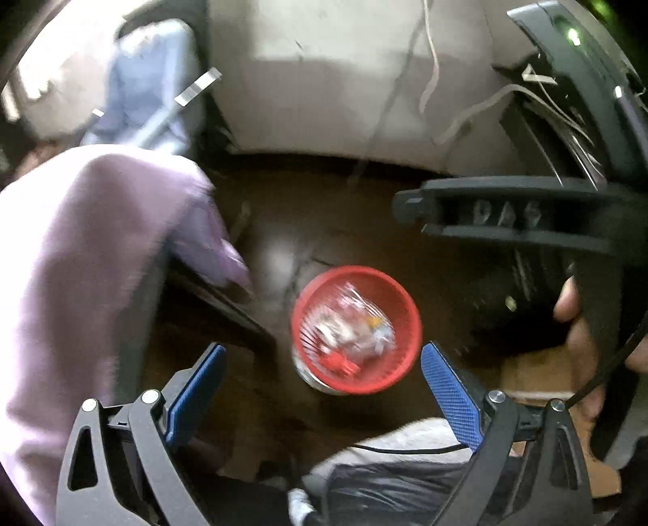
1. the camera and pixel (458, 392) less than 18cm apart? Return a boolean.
true
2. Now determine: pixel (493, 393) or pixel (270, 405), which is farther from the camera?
pixel (270, 405)
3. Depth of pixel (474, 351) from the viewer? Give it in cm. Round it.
78cm
